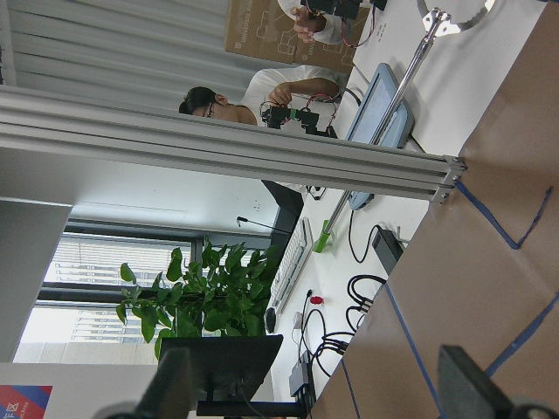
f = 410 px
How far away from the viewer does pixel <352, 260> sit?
roughly 3.4 ft
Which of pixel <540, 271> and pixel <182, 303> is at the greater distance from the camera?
pixel <182, 303>
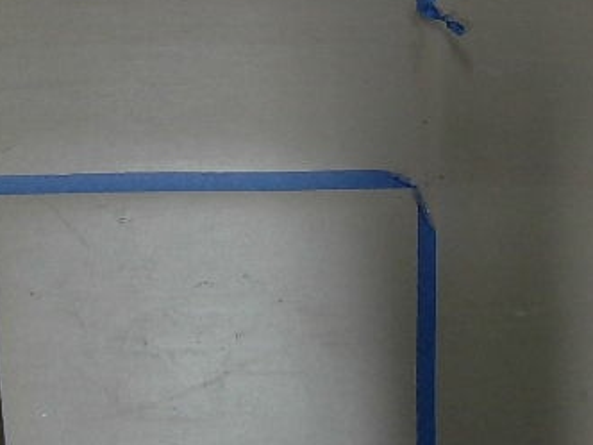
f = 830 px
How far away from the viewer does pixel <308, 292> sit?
roughly 1.5 ft
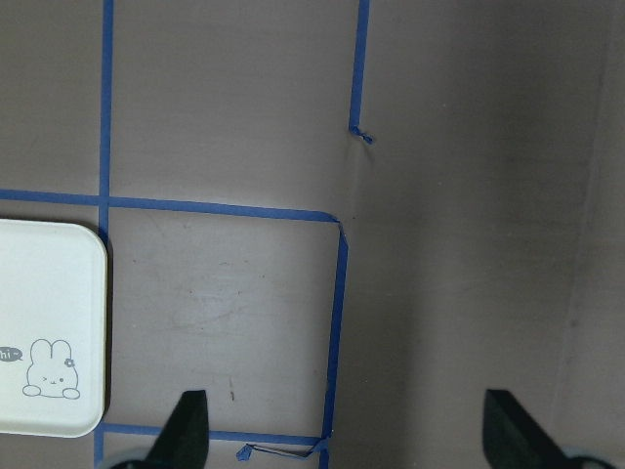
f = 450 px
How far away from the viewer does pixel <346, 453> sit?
roughly 1.6 ft
